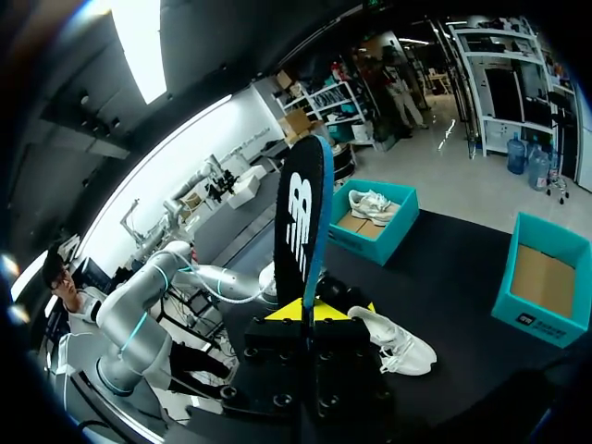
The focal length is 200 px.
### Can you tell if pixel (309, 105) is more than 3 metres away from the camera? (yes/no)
Yes

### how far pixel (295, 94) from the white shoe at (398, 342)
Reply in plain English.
About 4.93 metres apart.

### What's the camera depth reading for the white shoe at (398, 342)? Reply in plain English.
Approximately 0.37 metres.

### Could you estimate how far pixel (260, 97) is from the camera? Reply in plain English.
Depth: 4.06 metres.

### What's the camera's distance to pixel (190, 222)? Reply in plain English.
Roughly 3.56 metres from the viewpoint.

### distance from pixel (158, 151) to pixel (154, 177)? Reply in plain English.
Straight line: 0.60 metres.

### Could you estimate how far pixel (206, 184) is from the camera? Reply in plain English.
About 3.48 metres from the camera.

